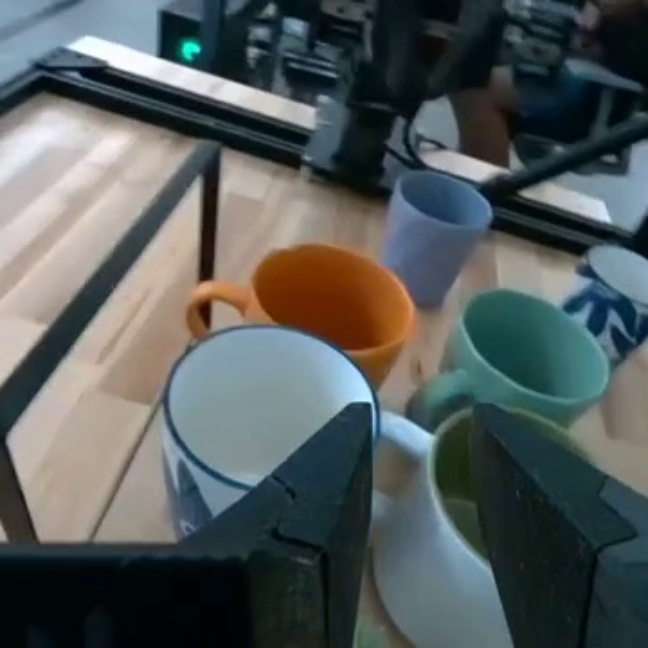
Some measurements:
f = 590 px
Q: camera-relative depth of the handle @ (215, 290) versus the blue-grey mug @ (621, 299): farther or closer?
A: closer
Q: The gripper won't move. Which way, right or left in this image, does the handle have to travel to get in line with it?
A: right
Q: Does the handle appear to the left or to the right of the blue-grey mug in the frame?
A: left
